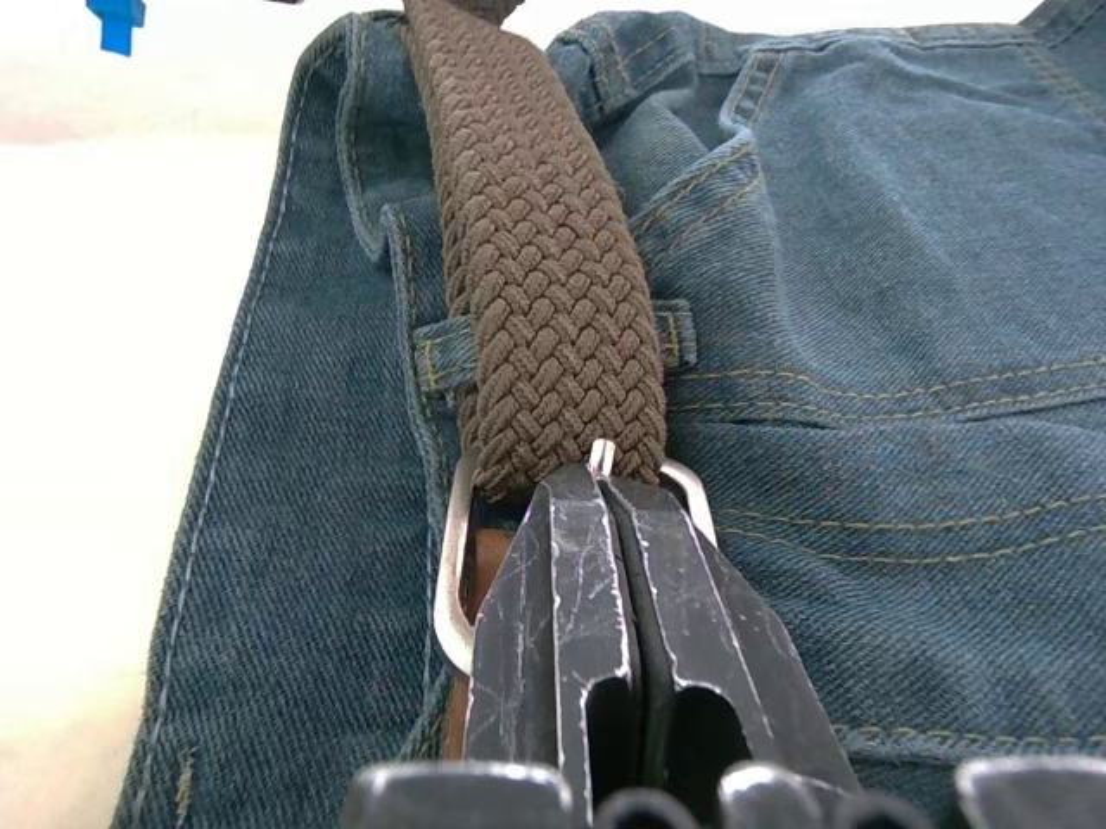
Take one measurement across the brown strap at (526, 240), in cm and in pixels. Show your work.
Real size ≈ 3.0 cm
Opposite edges: (445, 252), (627, 227)
Size in the image = √((627 − 445)² + (252 − 227)²) = 184 px
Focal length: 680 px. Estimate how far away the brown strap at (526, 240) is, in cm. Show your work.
Distance from the camera = focal length × real size ÷ size in the image = 680 × 3.0 ÷ 184 = 11.1 cm
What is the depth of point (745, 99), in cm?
18.7
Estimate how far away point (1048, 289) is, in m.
0.15
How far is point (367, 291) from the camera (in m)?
0.14
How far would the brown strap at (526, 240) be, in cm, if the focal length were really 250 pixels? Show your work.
Distance from the camera = focal length × real size ÷ size in the image = 250 × 3.0 ÷ 184 = 4.1 cm
